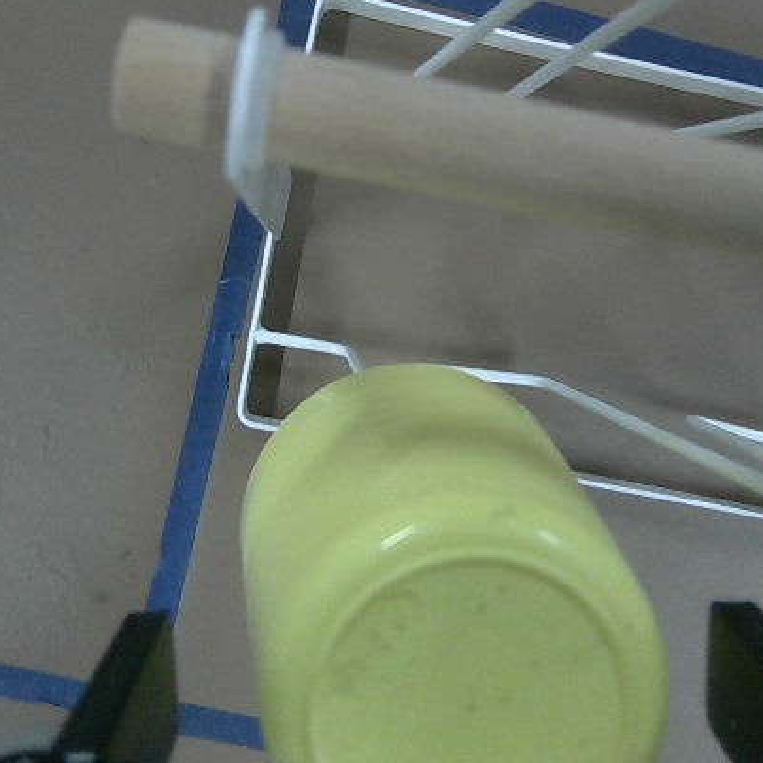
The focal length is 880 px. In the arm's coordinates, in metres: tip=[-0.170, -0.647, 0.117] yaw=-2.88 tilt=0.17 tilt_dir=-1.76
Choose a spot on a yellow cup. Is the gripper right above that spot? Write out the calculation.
Yellow cup: at (448, 607)
Where the gripper would land: (434, 625)
Offset right in the image ≈ -0.004 m
Offset up in the image ≈ 0.017 m
Image right, in the arm's axes = (cos(yaw), sin(yaw)) = (cos(-2.88), sin(-2.88)) = (-0.966, -0.259)
Image up, in the arm's axes = (-sin(yaw), cos(yaw)) = (0.259, -0.966)
Move = offset right × image right + offset up × image up = -0.004 × (-0.966, -0.259) + 0.017 × (0.259, -0.966) = (0.008, -0.015) m
Target = tip + move = (-0.170, -0.647) + (0.008, -0.015) = (-0.162, -0.662) m
Distance to move = √(0.008² + (-0.015)²) = 0.017 m
Lined up (within 0.02 m)? 0.017 < 0.02, so yes
